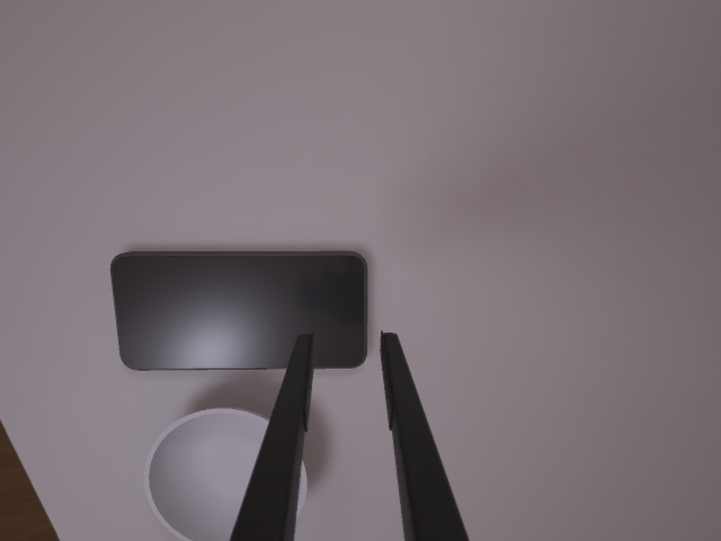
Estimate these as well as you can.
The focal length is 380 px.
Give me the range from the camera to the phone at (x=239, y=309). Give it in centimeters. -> 23.1
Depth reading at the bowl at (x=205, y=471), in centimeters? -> 25.3
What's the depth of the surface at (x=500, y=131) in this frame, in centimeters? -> 22.4
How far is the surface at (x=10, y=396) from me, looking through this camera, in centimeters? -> 24.5
